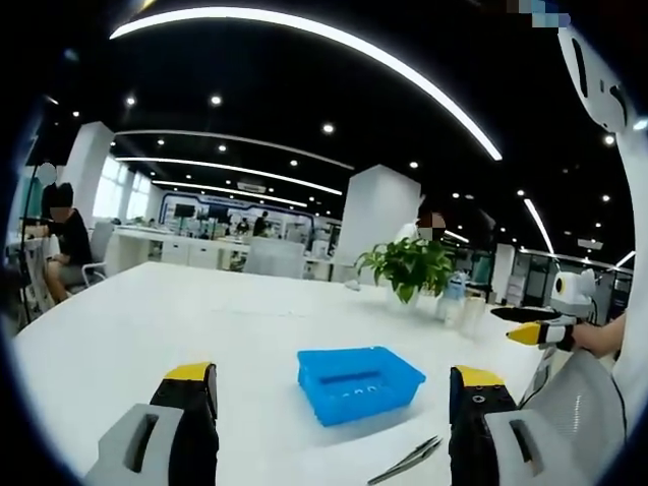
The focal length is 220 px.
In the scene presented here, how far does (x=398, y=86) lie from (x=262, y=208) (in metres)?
4.067

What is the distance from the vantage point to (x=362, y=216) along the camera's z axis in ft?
11.238

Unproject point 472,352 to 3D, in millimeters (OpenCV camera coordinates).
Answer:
(417, 298, 438)

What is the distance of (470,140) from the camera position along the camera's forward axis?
2.070m

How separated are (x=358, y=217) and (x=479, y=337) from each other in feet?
9.997

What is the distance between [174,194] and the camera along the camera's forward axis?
454.6cm

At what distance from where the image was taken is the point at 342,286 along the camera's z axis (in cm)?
119.4

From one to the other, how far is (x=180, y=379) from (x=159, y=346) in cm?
32.4

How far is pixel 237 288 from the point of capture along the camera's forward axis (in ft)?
2.525

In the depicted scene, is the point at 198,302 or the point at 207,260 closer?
the point at 198,302

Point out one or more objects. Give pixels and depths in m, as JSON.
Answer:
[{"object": "potted plant", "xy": [410, 264], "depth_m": 0.722}, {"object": "white column", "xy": [376, 214], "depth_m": 3.186}]

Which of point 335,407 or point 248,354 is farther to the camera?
point 248,354

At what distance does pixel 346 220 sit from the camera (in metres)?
3.853

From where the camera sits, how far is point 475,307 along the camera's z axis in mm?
552

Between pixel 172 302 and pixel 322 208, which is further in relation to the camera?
pixel 322 208

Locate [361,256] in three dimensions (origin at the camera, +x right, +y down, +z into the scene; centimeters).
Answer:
(15.9, 5.8, 89.9)

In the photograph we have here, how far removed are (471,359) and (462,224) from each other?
4651 millimetres

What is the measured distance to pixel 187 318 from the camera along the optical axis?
0.407 meters
